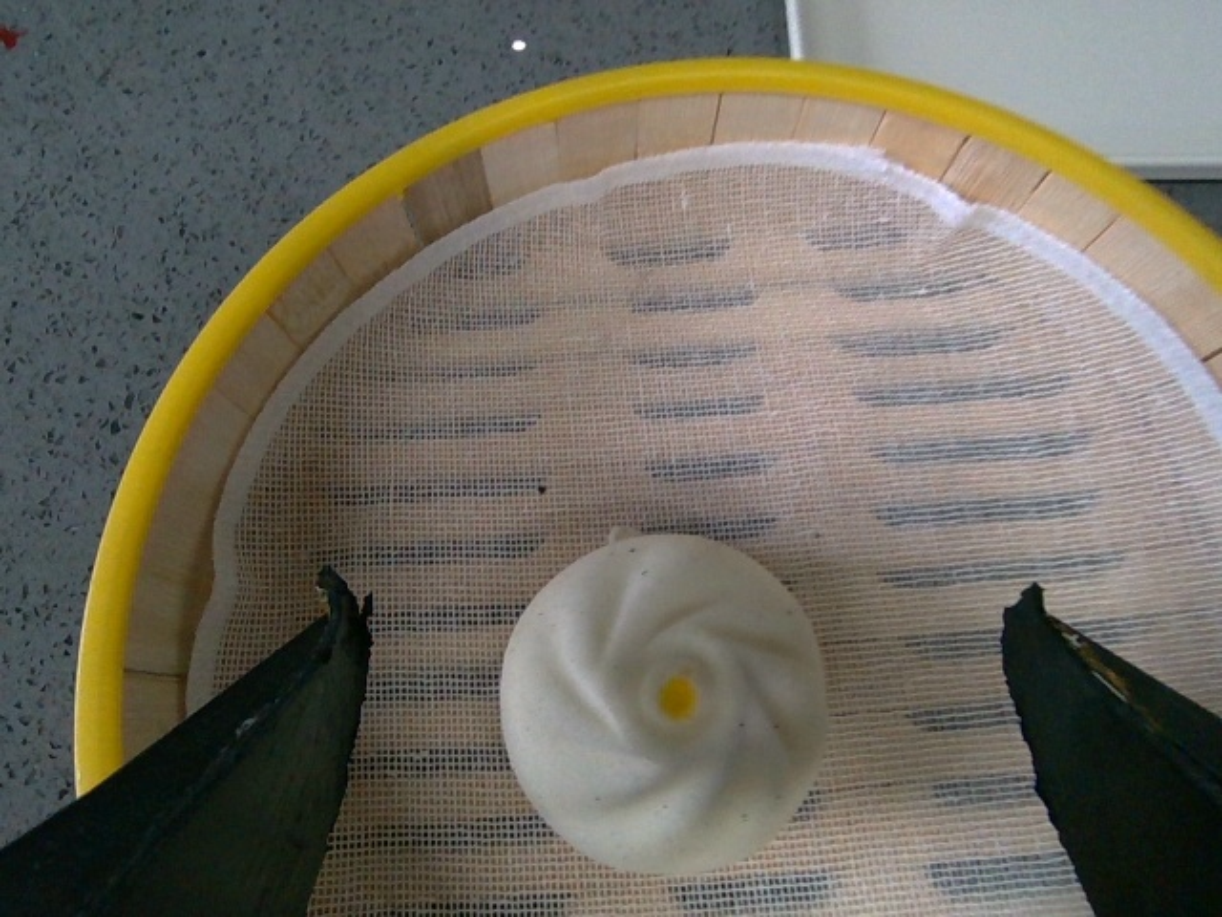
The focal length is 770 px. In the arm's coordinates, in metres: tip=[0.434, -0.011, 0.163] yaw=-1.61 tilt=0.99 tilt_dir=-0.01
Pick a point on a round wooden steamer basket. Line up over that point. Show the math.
Round wooden steamer basket: at (583, 125)
Where the gripper would land: (671, 654)
Error right in the picture ≈ -0.015 m
Error up in the picture ≈ 0.104 m
Picture right, in the arm's axes = (cos(yaw), sin(yaw)) = (cos(-1.61), sin(-1.61)) = (-0.039, -0.999)
Picture up, in the arm's axes = (-sin(yaw), cos(yaw)) = (0.999, -0.039)
Move = error right × picture right + error up × picture up = -0.015 × (-0.039, -0.999) + 0.104 × (0.999, -0.039) = (0.104, 0.011) m
New position = tip + move = (0.434, -0.011) + (0.104, 0.011) = (0.538, 0.000) m
Length of the move = √(0.104² + 0.011²) = 0.105 m
Lined up to begin with (within 0.02 m)? 0.105 ≥ 0.02, so no
